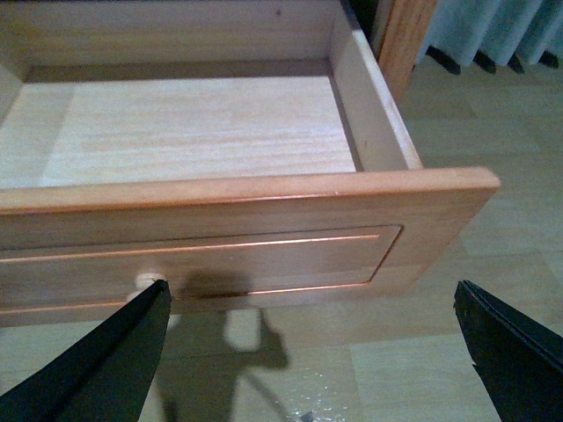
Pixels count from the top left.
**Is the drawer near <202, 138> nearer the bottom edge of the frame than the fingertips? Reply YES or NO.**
NO.

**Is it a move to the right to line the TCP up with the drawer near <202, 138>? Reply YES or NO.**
NO.

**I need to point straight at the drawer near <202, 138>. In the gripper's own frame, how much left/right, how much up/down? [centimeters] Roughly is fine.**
Left by 8 cm and down by 3 cm.

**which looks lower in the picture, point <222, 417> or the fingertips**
Point <222, 417>.

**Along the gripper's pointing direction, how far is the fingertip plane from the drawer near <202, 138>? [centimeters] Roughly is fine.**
25 cm.

